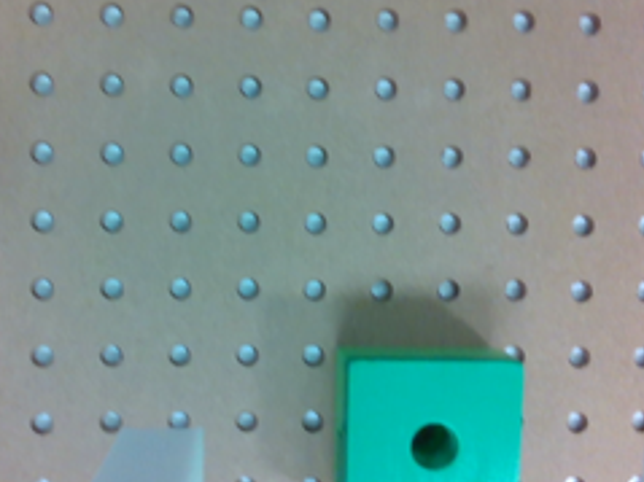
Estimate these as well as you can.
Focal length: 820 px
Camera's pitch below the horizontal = 81°
